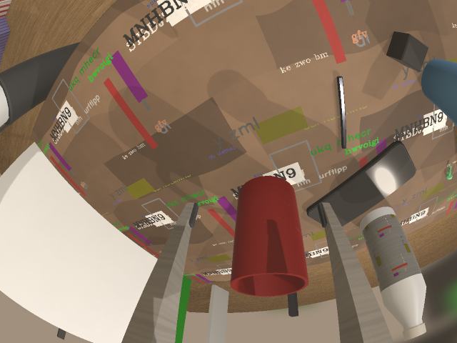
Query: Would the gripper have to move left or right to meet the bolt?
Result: Relative to my fingers, the bolt is on my right.
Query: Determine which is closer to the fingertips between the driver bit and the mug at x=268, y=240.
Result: Of the driver bit and the mug at x=268, y=240, the fingers are closer to the mug.
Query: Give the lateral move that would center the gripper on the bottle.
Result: Measured left/right from the fingertips, the bottle sits 17.1 cm to the right.
